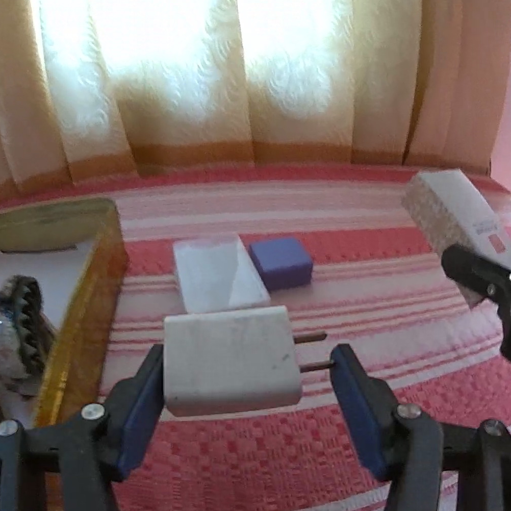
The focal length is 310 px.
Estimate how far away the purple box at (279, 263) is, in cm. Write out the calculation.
Actual size ≈ 4.0 cm
Opposite edges: (256, 267), (310, 258)
Apparent size = √((310 − 256)² + (267 − 258)²) = 55 px
Distance from the camera = focal length × actual size / apparent size = 310 × 4.0 / 55 = 22.5 cm
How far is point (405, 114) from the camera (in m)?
0.39
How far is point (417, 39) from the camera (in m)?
0.30
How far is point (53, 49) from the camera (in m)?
0.23
